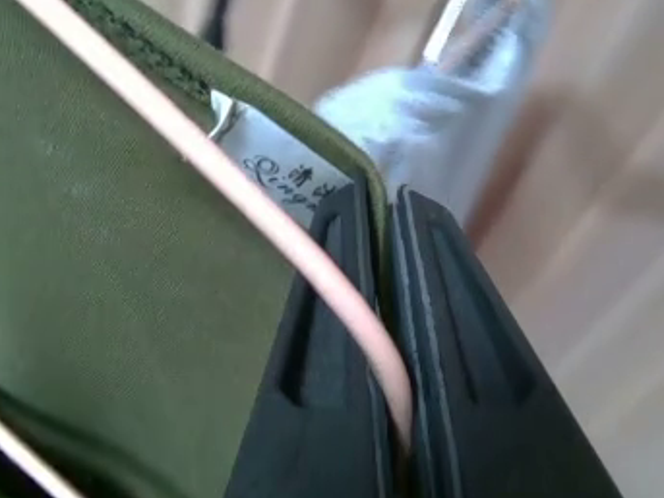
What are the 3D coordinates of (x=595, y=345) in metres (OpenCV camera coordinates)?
(0.349, 0.129, 0.838)

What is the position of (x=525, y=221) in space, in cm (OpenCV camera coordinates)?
(24.7, -3.4, 80.7)

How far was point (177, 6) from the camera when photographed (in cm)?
92.9

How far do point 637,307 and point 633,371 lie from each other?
10.1 centimetres

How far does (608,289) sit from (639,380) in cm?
14.0

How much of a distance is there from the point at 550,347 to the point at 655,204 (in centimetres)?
26.4

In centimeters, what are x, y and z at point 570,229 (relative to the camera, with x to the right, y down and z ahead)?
(29.3, -2.3, 77.6)

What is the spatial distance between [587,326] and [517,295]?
3.81 inches

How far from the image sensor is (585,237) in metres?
0.770

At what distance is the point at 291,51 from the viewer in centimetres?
86.4

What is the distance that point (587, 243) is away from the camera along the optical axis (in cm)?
77.3

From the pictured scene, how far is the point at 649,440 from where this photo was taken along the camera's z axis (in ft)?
2.827

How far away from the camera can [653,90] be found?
0.644 meters

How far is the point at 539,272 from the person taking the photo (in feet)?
2.731

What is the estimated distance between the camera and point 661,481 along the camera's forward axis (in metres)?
0.883

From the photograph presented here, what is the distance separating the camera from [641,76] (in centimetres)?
64.4

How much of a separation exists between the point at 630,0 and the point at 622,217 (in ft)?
0.796
